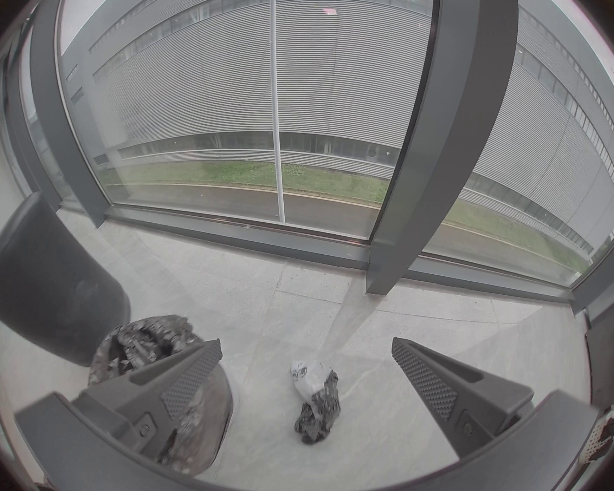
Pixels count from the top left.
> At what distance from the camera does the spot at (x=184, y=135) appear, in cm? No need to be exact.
I'd estimate 43 centimetres.
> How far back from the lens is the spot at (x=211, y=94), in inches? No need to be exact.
I'd estimate 13 inches.
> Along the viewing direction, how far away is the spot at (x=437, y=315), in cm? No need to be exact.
46 centimetres.
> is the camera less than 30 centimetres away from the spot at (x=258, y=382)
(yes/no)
no
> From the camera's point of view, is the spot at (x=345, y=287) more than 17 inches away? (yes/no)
yes
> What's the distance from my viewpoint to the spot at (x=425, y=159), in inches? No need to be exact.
It's 10 inches away.
